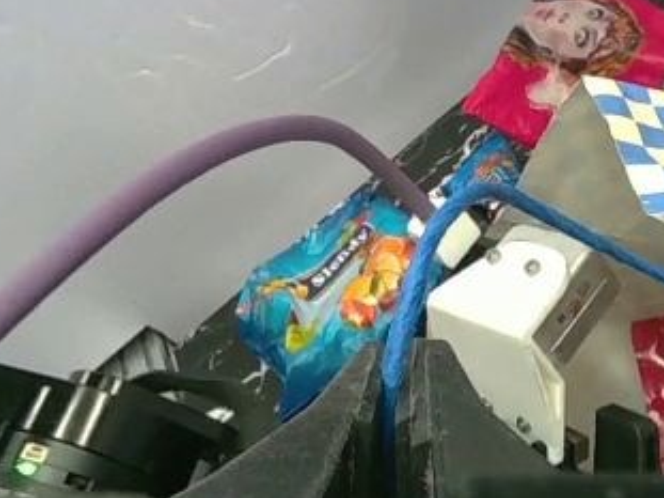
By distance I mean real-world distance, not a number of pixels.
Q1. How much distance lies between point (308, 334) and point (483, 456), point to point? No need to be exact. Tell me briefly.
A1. I get 550 millimetres.

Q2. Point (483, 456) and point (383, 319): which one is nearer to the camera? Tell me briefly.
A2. The nearer one is point (483, 456).

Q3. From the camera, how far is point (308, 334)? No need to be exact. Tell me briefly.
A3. Roughly 638 millimetres.

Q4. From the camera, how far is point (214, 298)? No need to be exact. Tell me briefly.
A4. Roughly 876 millimetres from the viewpoint.

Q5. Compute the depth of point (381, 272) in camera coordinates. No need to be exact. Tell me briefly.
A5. It's roughly 644 millimetres from the lens.

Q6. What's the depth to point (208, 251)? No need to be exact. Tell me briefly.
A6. Maybe 843 millimetres.

